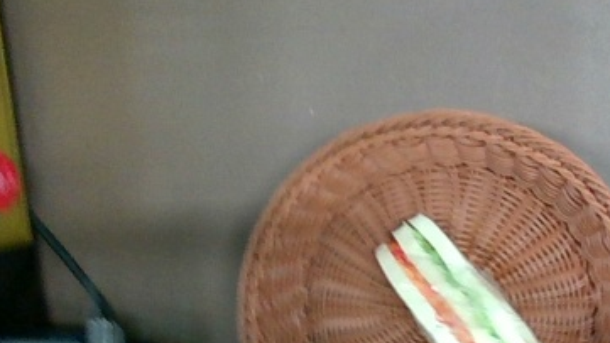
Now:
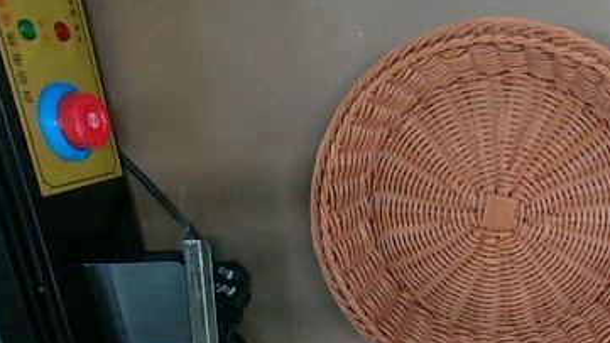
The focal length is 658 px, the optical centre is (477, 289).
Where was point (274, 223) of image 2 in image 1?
[200, 304]
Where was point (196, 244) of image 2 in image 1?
[104, 325]
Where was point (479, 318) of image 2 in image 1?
out of view
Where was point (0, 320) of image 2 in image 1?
out of view
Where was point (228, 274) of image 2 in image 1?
out of view
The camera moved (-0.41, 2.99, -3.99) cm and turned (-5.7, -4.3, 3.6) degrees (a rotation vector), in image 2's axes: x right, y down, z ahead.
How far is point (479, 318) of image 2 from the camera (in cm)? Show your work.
Same point in image 1: out of view, so can't triangulate
Depth by eye ≈ 56.9 cm
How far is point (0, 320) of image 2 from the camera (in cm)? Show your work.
Same point in image 1: out of view, so can't triangulate
Depth by eye ≈ 48.0 cm
